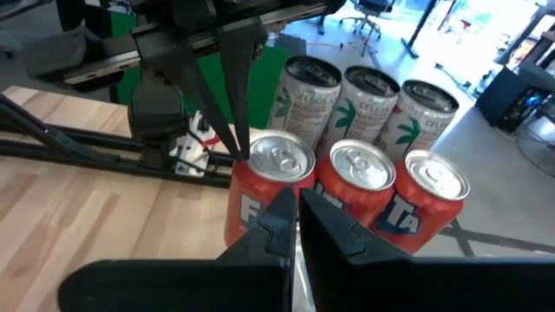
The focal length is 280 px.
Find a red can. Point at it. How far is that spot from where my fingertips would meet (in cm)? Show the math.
Where the fingertips would meet: pixel (302, 200), depth: about 10.9 cm
Red can: pixel (355, 170), depth: about 21.7 cm
Ahead = object depth - fingertip depth = 21.7 - 10.9 = 10.8 cm
Right of the fingertips: about 5.1 cm
Down from the fingertips: about -0.5 cm
Straight-line distance = sqrt(ahead^2 + right^2 + down^2) = sqrt(10.8^2 + 5.1^2 + (-0.5)^2) = 12.0 cm
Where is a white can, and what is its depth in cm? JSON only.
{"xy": [368, 95], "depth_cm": 24.3}
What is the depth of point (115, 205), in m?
0.44
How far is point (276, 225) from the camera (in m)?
0.07
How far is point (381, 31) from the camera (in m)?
4.00
